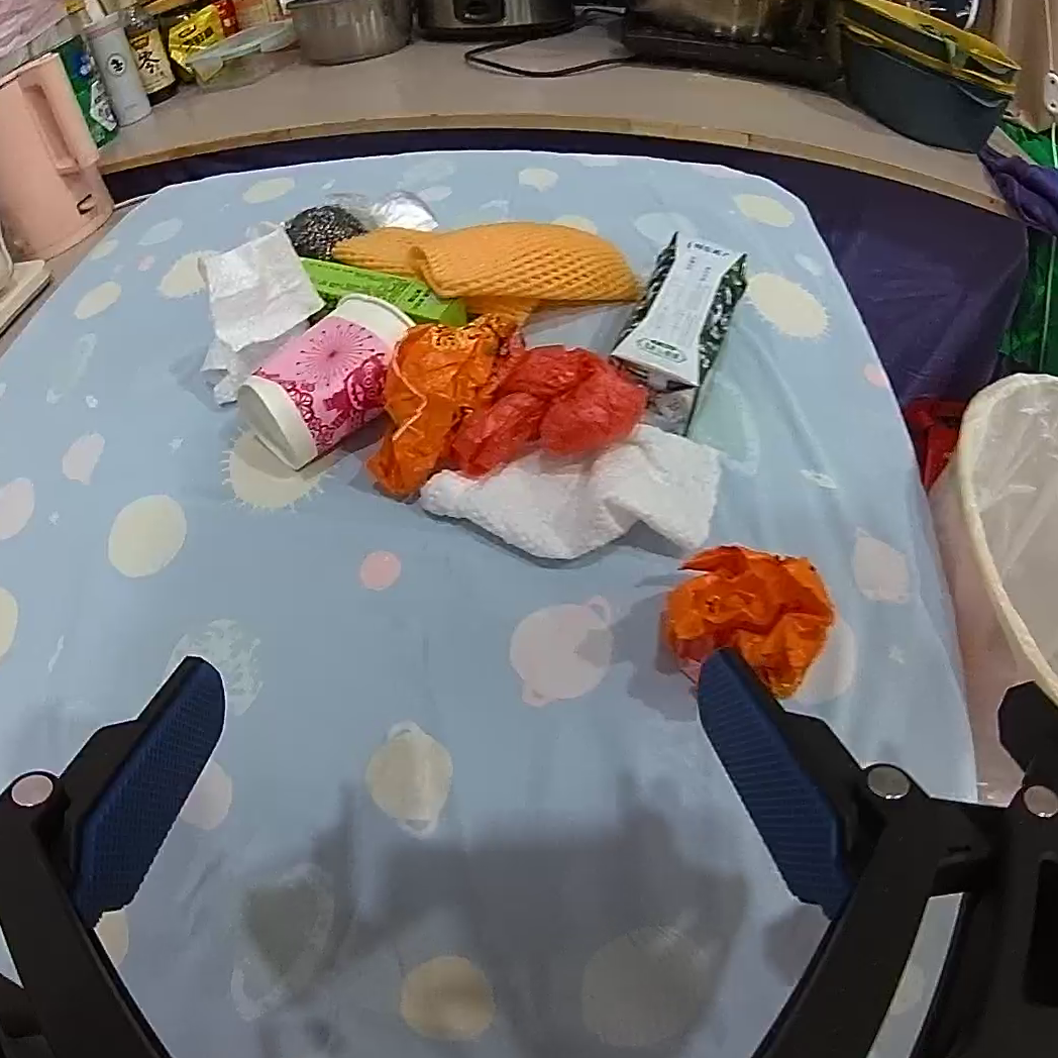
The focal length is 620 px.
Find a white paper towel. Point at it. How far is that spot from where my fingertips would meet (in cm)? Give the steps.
Where the fingertips would meet: pixel (455, 640), depth ≈ 13.1 cm
White paper towel: pixel (557, 509), depth ≈ 26.7 cm
Ahead = object depth − fingertip depth = 26.7 − 13.1 = 13.6 cm
Right of the fingertips ≈ 4.4 cm
Down from the fingertips ≈ -2.1 cm
Total distance = √(ahead² + right² + down²) = √(13.6² + 4.4² + (-2.1)²) = 14.4 cm
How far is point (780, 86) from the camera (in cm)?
56.0
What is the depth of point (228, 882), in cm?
19.1
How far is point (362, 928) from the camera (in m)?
0.179
